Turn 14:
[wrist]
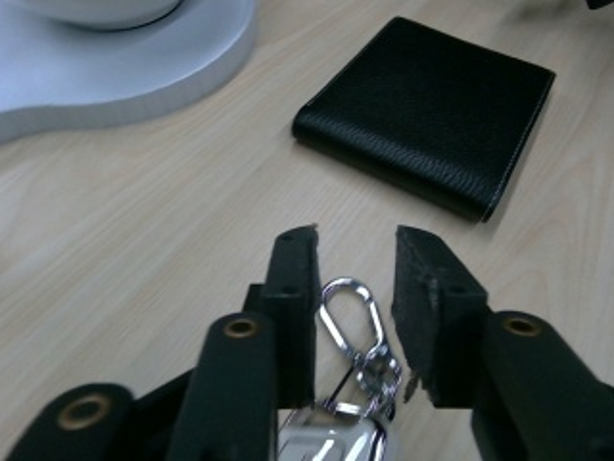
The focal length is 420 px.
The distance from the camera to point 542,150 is 206 mm.
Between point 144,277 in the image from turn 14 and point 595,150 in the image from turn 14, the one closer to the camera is point 144,277 in the image from turn 14.
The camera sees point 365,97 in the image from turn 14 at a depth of 206 mm.
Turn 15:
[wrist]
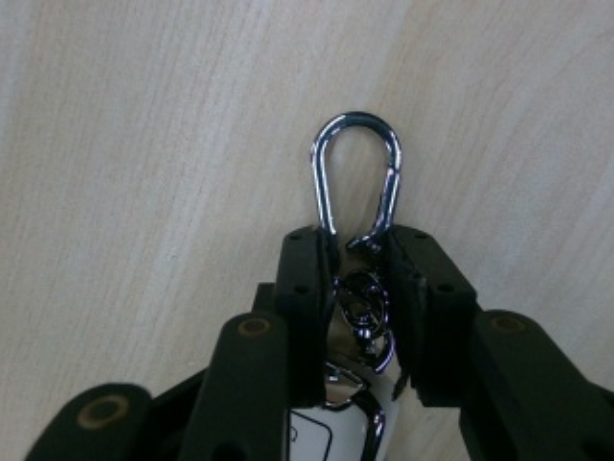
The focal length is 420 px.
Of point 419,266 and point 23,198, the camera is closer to point 419,266.
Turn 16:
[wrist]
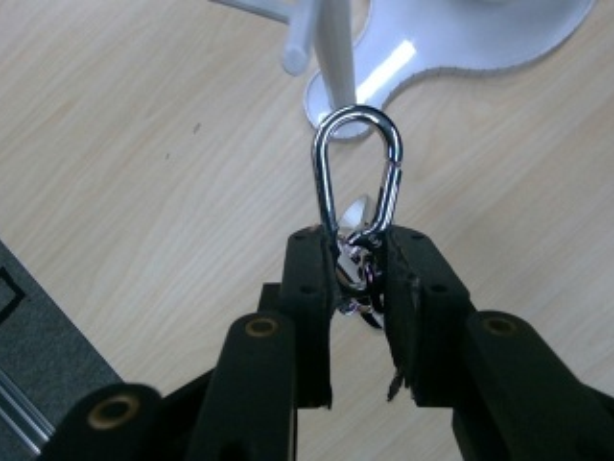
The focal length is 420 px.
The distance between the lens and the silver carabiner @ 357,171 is 321 mm.
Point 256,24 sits 330 mm from the camera.
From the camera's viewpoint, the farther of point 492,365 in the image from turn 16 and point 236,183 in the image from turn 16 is point 236,183 in the image from turn 16.
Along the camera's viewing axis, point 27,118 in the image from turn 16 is 355 mm out.
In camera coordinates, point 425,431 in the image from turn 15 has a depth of 123 mm.
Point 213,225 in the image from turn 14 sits 178 mm from the camera.
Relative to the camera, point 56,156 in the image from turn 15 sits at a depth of 108 mm.
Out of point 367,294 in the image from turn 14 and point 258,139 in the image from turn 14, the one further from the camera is point 258,139 in the image from turn 14.
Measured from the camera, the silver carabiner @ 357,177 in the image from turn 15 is 104 mm away.
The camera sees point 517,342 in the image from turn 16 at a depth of 65 mm.
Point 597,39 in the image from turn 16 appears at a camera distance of 297 mm.
